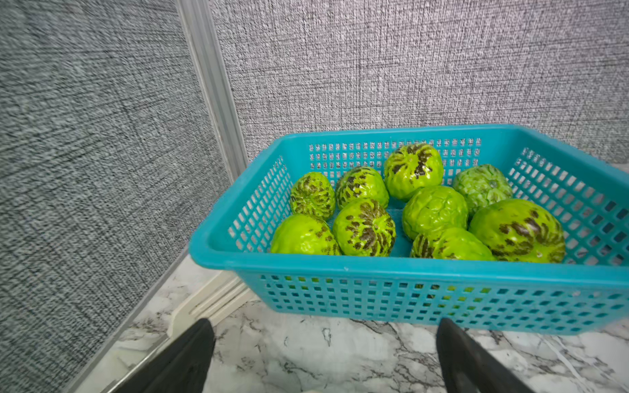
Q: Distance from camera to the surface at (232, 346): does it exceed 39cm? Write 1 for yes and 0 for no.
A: 0
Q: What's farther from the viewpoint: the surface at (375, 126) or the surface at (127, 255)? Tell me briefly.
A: The surface at (375, 126), by depth.
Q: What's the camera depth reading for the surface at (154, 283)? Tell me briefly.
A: 35.1cm.
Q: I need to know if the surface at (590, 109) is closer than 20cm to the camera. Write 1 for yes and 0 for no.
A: 0
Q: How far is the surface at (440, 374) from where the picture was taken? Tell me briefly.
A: About 17.0cm from the camera.
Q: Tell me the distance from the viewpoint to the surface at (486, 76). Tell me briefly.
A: 40.3cm or so.
